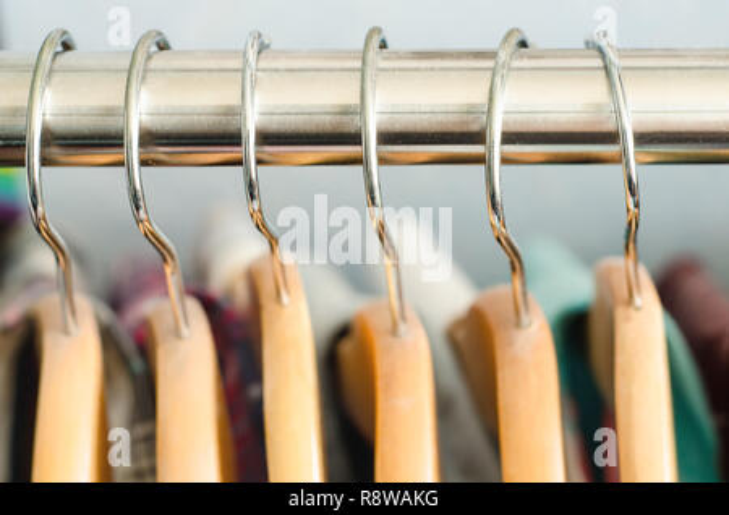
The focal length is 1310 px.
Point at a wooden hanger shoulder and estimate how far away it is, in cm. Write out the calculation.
Position in the image: (289, 378)
Endpoints: (269, 255), (300, 480)
Span in the image = √((300 - 269)² + (480 - 255)²) = 227 px
Actual span ≈ 5.7 cm
Depth = focal length × actual span / span in the image = 1310 × 5.7 / 227 = 32.9 cm
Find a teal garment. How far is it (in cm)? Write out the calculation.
Position in the image: (575, 373)
Endpoints: (524, 253), (718, 480)
Span in the image = √((718 - 524)² + (480 - 253)²) = 299 px
Actual span ≈ 9.0 cm
Depth = focal length × actual span / span in the image = 1310 × 9.0 / 299 = 39.4 cm
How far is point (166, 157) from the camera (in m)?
0.324
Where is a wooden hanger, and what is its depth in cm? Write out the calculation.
Position in the image: (62, 331)
Endpoints: (46, 39), (75, 480)
Span in the image = √((75 - 46)² + (480 - 39)²) = 442 px
Actual span ≈ 11.3 cm
Depth = focal length × actual span / span in the image = 1310 × 11.3 / 442 = 33.5 cm
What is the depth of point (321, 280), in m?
0.437
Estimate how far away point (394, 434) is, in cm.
32.6
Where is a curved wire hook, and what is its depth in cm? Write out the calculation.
Position in the image: (373, 170)
Endpoints: (370, 31), (396, 332)
Span in the image = √((396 - 370)² + (332 - 31)²) = 302 px
Actual span ≈ 7.2 cm
Depth = focal length × actual span / span in the image = 1310 × 7.2 / 302 = 31.2 cm
